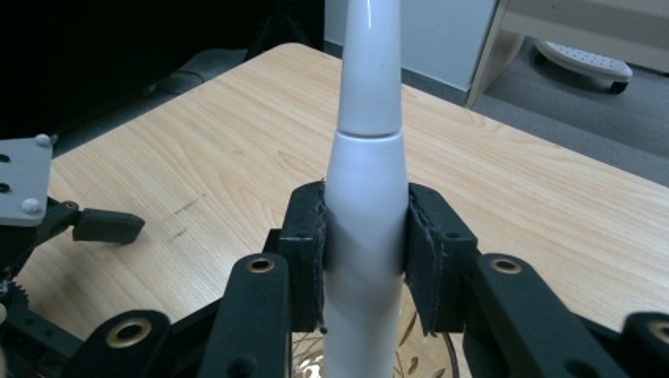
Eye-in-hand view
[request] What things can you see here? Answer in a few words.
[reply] White tapered object, black gripper, wooden table, glass dish
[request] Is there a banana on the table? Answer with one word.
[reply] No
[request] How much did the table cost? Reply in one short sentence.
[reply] I can't tell the table's price from a photo.
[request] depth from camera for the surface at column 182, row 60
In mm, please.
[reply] 1426 mm
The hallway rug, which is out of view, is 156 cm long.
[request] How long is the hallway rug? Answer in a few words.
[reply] 156 cm
